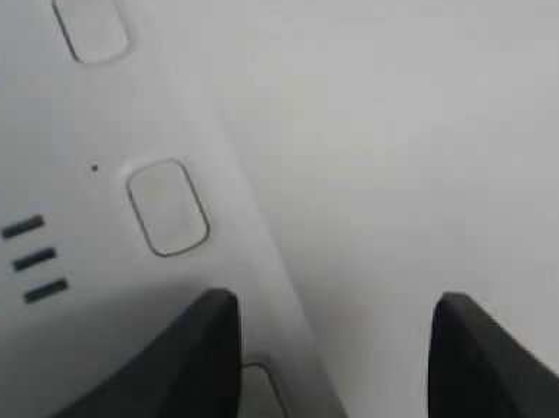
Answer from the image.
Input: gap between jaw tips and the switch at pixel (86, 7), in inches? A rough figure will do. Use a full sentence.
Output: The distance separating the switch at pixel (86, 7) from the fingertips is 3 inches.
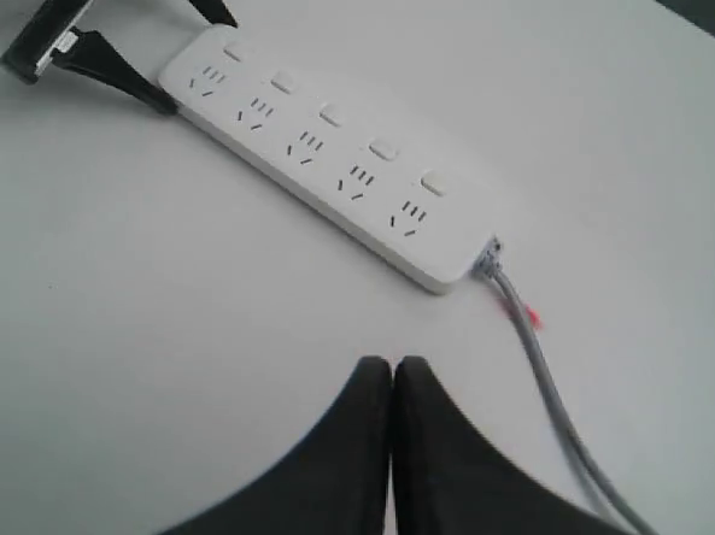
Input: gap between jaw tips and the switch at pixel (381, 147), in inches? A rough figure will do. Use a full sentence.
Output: The distance separating the switch at pixel (381, 147) from the fingertips is 12 inches.
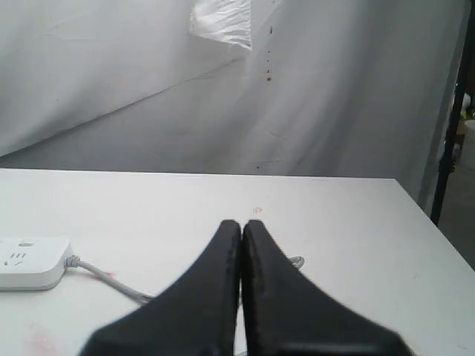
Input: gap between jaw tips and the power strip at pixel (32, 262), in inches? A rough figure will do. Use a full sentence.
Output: The distance separating the power strip at pixel (32, 262) from the fingertips is 15 inches.
